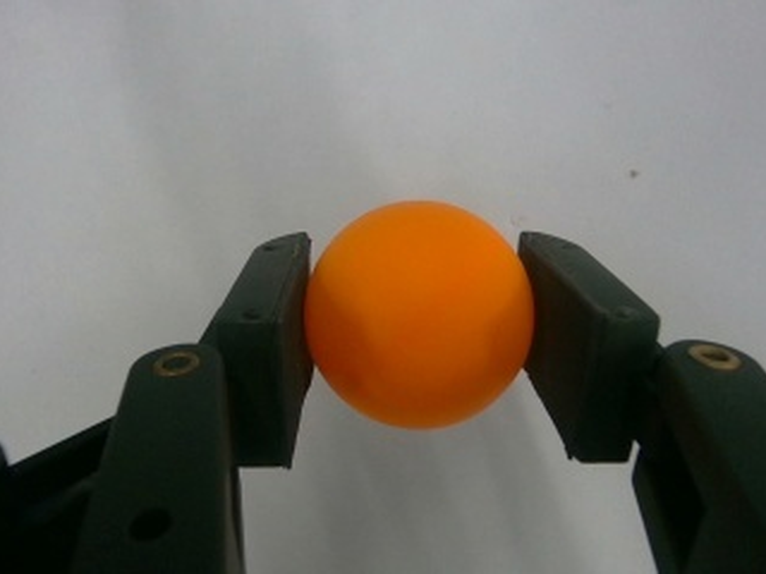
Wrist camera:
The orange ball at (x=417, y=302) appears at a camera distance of 8.8 centimeters.
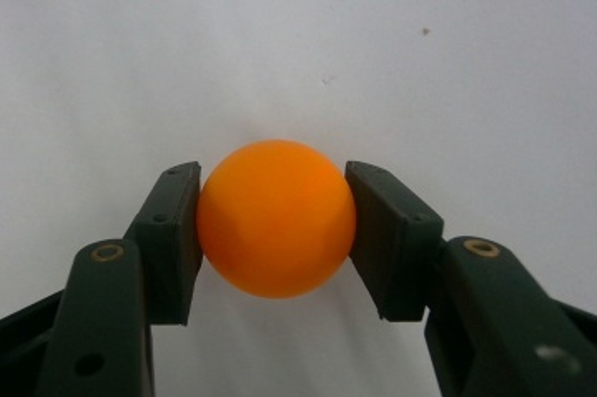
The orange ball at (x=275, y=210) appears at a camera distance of 8.7 centimeters.
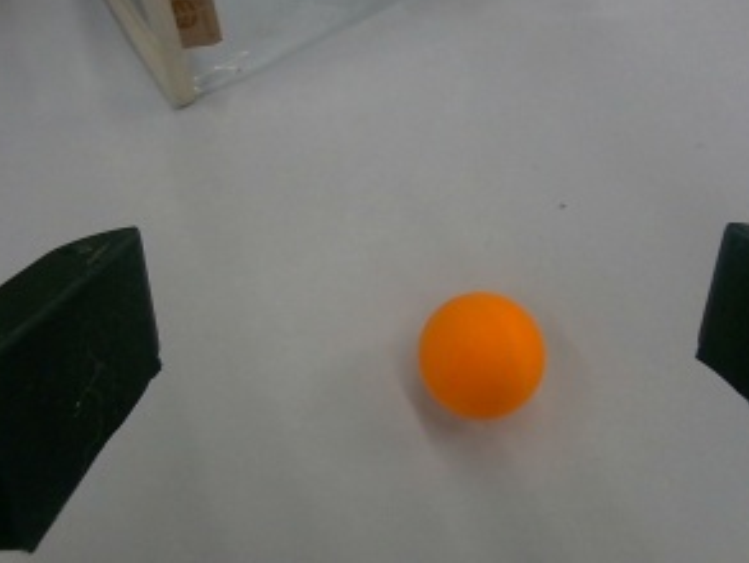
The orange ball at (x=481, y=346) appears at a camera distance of 16.3 centimeters.
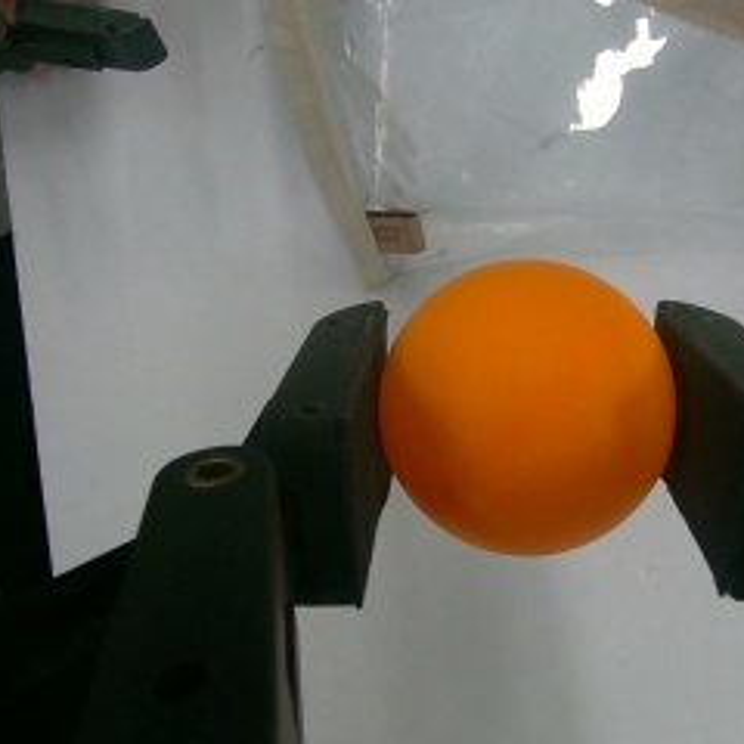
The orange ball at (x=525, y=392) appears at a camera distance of 8.7 centimeters.
